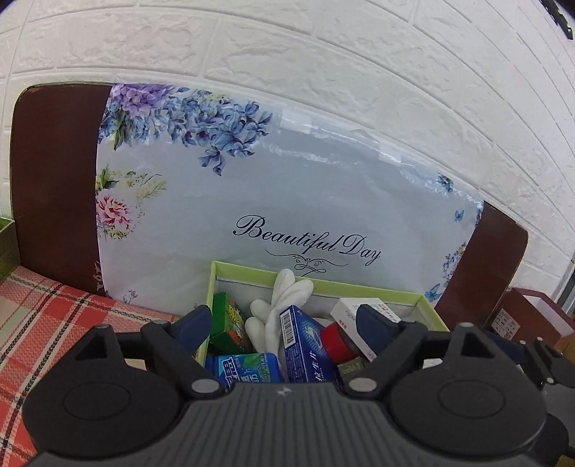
[request] Find the true width of the red-capped jar.
[reply] About 2.2cm.
[request] i need the depth for the green packet
[reply] About 24.2cm.
